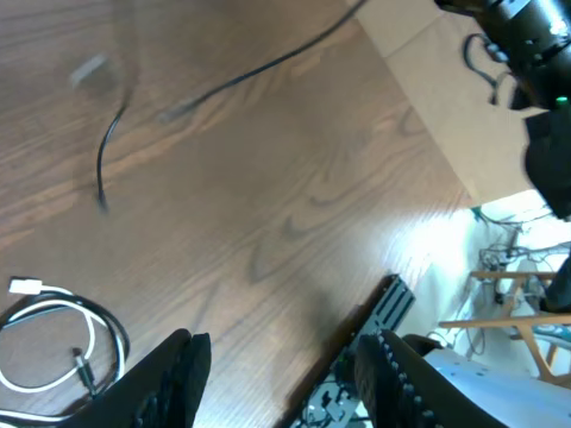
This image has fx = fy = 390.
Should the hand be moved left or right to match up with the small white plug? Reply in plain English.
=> With the gripper as reference, the small white plug sits to the left.
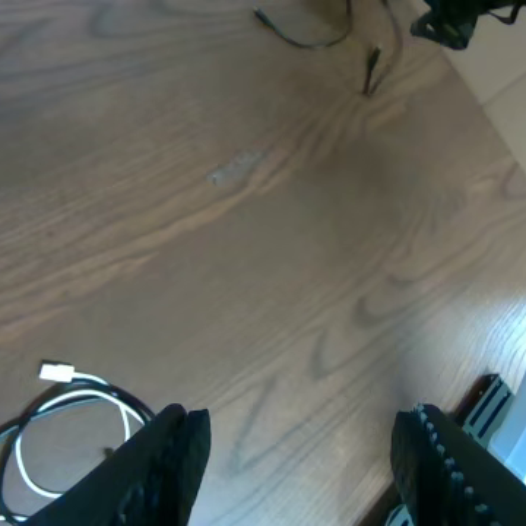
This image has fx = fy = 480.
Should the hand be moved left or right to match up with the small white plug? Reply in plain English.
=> With the gripper as reference, the small white plug sits to the left.
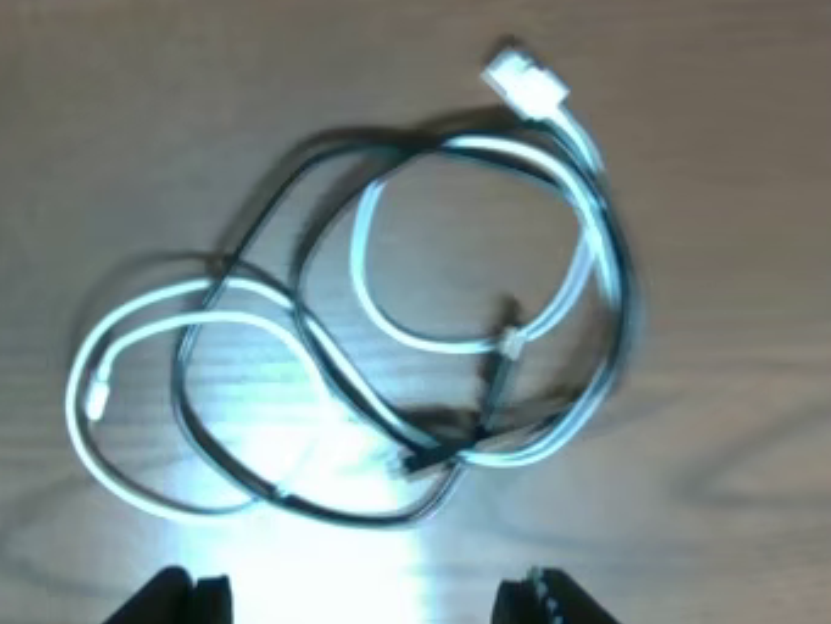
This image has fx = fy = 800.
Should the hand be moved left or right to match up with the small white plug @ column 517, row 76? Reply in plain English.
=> With the gripper as reference, the small white plug @ column 517, row 76 sits to the right.
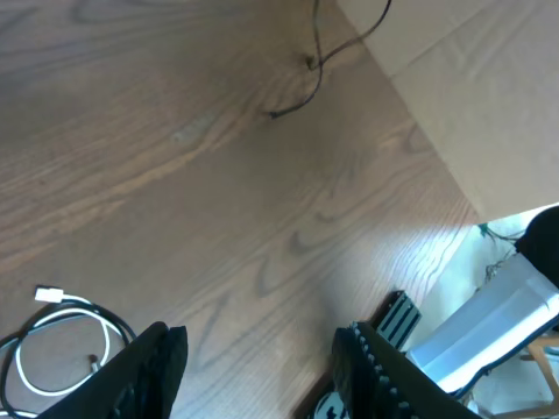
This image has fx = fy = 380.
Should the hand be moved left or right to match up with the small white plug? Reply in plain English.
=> With the gripper as reference, the small white plug sits to the left.
